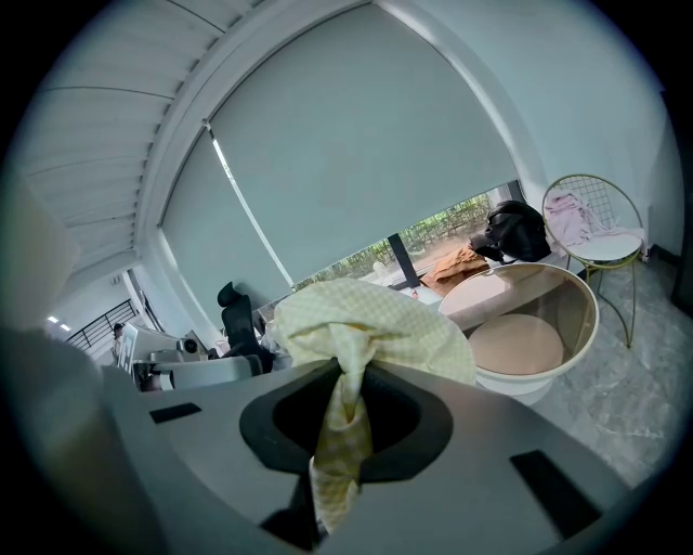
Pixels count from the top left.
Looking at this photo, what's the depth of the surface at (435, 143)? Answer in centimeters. 69.1
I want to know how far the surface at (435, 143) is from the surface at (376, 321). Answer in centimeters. 108.9
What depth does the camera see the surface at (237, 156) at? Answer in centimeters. 95.8
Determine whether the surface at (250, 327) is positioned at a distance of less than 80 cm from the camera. no
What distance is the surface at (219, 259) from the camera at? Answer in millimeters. 1387
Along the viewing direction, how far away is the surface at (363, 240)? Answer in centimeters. 100.6
